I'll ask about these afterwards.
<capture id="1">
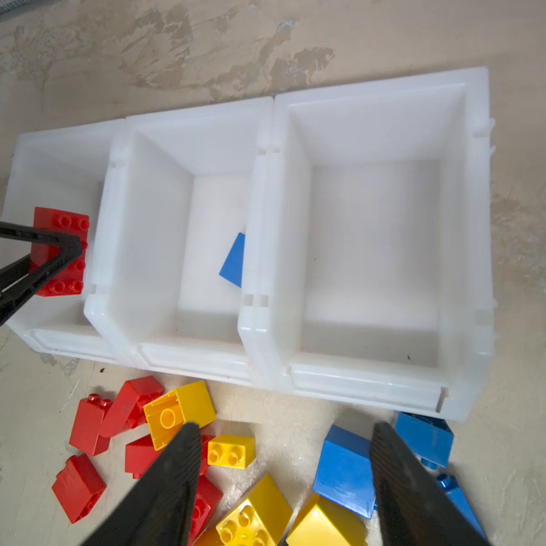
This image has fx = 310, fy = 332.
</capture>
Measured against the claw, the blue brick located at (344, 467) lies right.
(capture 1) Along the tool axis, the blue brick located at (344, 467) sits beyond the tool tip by 60 mm.
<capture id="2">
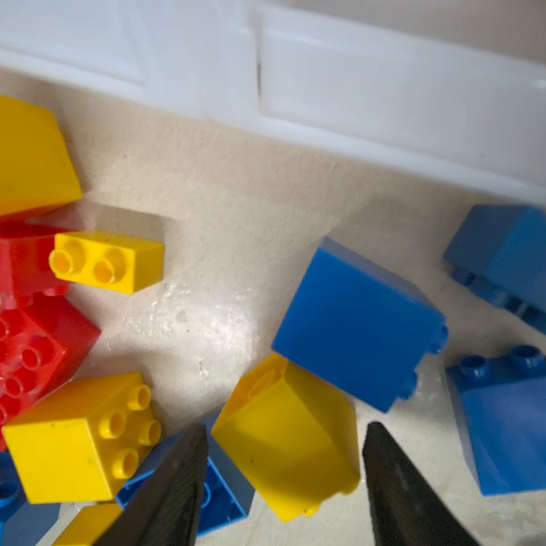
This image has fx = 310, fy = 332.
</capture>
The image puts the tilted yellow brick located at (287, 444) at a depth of 100 mm.
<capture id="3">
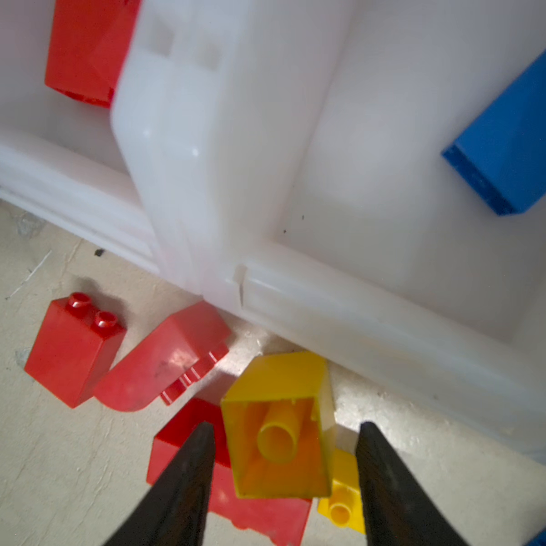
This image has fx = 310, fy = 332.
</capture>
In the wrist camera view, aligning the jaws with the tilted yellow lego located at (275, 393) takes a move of 2 mm left and 6 mm up.
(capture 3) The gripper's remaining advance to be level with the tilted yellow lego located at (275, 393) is 13 mm.
